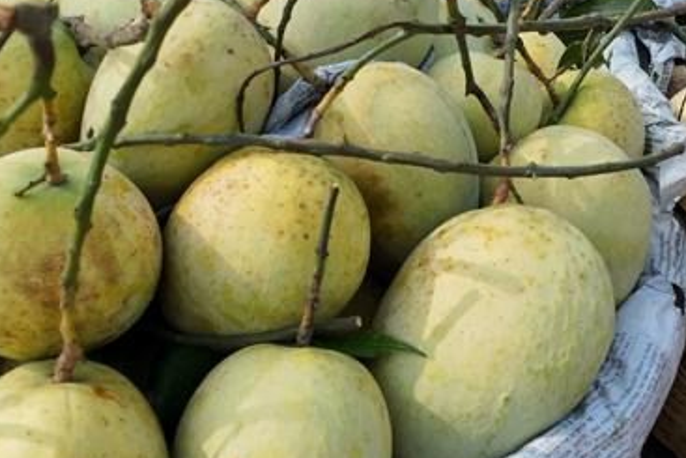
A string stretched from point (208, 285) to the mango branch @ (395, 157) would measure 14 centimeters.
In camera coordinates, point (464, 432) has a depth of 71 centimeters.
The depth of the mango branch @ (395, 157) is 66 centimeters.
